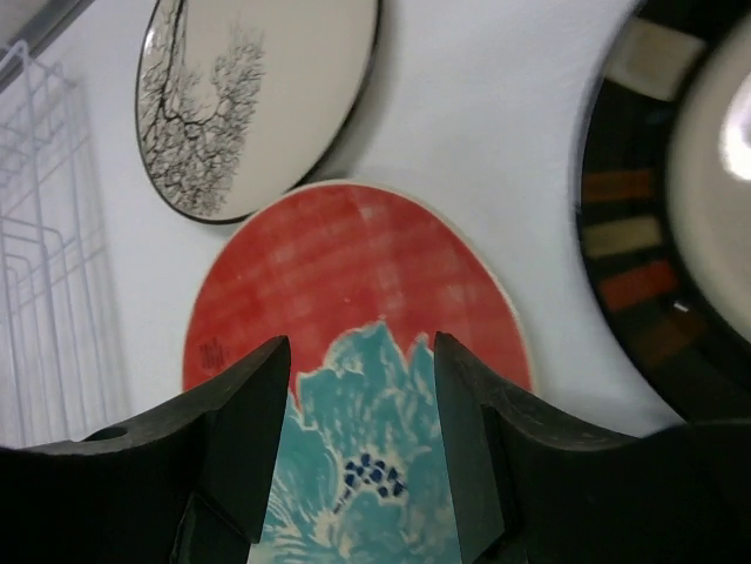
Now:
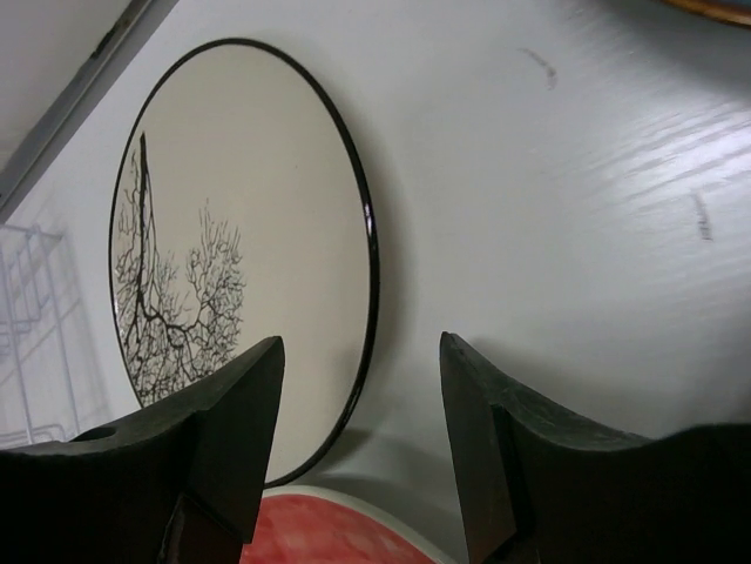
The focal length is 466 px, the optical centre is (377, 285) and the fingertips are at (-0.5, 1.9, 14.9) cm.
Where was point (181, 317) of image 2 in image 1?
[199, 114]
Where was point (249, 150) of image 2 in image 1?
out of view
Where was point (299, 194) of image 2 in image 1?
out of view
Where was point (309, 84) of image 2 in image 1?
out of view
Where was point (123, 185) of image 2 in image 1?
[162, 6]
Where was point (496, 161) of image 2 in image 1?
out of view
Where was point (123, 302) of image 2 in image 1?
[146, 107]
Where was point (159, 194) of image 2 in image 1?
[194, 14]
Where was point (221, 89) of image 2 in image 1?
out of view
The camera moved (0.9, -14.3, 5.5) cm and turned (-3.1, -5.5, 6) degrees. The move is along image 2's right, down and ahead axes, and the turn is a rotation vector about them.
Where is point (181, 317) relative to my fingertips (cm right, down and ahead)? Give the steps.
Same point in image 1: (199, 114)
Lens distortion: small
Corrected for the turn = (199, 114) rotated by (3.1, 5.5, -6) degrees = (228, 108)
Parallax in y = 108 − 317 = -209 px
Pixels from centre = 108 − 285 = -177 px
Depth = (focal length × move down − pixels from centre × move ahead) ÷ parallax = (466 × (-14.3) − (-177) × 5.5) ÷ (-209) = (-6663.8 − (-973.5)) ÷ (-209) = -5690.3 ÷ (-209) = 27.2 cm
Right of the camera ≈ -11.6 cm
Down from the camera ≈ 1.9 cm
From the fingertips = (right, down, depth) − fingertips = (-11.6, 1.9, 27.2) − (-0.5, 1.9, 14.9) = (-11.1, 0.0, 12.3) cm
Would closing now pinch that exact spot? no
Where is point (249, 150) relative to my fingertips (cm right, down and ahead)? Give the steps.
Same point in image 1: out of view, so can't triangulate
Depth by eye ≈ 23.3 cm
Right of the camera = (x − centre x) × depth ÷ focal length = (249 − 377) × 23.3 ÷ 466 = -6.4 cm
Down from the camera = (y − centre y) × depth ÷ focal length = (150 − 285) × 23.3 ÷ 466 = -6.8 cm
From the fingertips = (right, down, depth) − fingertips = (-6.4, -6.8, 23.3) − (-0.5, 1.9, 14.9) = (-5.9, -8.7, 8.4) cm
Would closing now pinch that exact spot? no
